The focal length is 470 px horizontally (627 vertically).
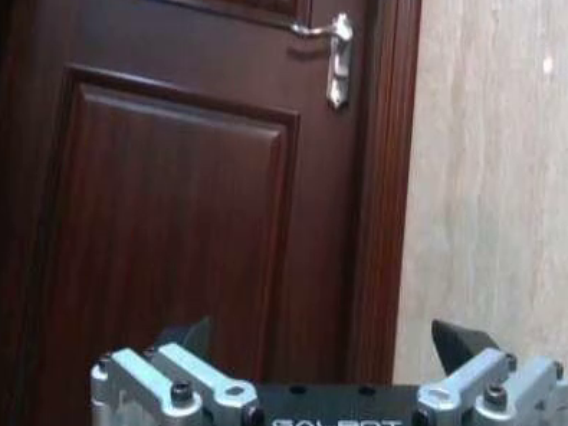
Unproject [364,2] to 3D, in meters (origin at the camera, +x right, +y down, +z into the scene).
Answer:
(0.161, -0.316, 0.908)

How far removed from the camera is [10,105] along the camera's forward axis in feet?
2.723

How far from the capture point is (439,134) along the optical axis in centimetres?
79.6

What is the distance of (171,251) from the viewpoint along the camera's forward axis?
84.5 cm

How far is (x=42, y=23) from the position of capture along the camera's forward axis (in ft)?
2.776

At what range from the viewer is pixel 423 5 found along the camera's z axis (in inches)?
31.96

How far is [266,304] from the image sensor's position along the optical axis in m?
0.852

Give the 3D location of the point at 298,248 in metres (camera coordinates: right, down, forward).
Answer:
(0.027, 0.047, 0.862)

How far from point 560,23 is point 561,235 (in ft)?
0.965

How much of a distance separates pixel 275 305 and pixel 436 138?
360mm

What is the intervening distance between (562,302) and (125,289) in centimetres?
75.3

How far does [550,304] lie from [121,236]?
74.6 centimetres

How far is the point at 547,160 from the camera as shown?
31.64 inches

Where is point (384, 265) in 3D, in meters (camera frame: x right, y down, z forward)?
(0.164, 0.063, 0.758)

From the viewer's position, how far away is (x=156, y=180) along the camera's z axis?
850 mm

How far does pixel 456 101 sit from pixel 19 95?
77.5 centimetres

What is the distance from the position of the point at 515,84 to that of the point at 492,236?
0.213 meters

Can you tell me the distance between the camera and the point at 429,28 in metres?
0.810
